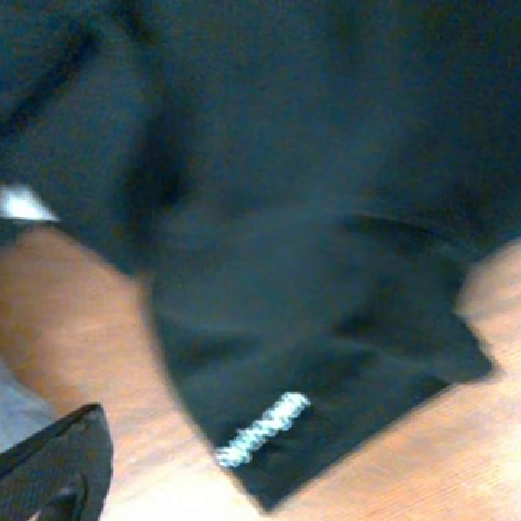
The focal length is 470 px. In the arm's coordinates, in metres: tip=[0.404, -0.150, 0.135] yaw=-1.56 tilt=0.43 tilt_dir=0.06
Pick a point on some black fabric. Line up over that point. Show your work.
Black fabric: pixel (293, 152)
Spot straight below the gripper: (325, 324)
Offset right in the image: about -0.017 m
Offset up in the image: about 0.082 m
Image right, in the arm's axes = (cos(yaw), sin(yaw)) = (cos(-1.56), sin(-1.56)) = (0.011, -1.000)
Image up, in the arm's axes = (-sin(yaw), cos(yaw)) = (1.000, 0.011)
Move = offset right * image right + offset up * image up = -0.017 * (0.011, -1.000) + 0.082 * (1.000, 0.011) = (0.082, 0.018) m
Target = tip + move = (0.404, -0.150) + (0.082, 0.018) = (0.486, -0.132) m
Length of the move = sqrt(0.082^2 + 0.018^2) = 0.084 m
Lined up before moving (within 0.02 m)? 0.084 >= 0.02, so no
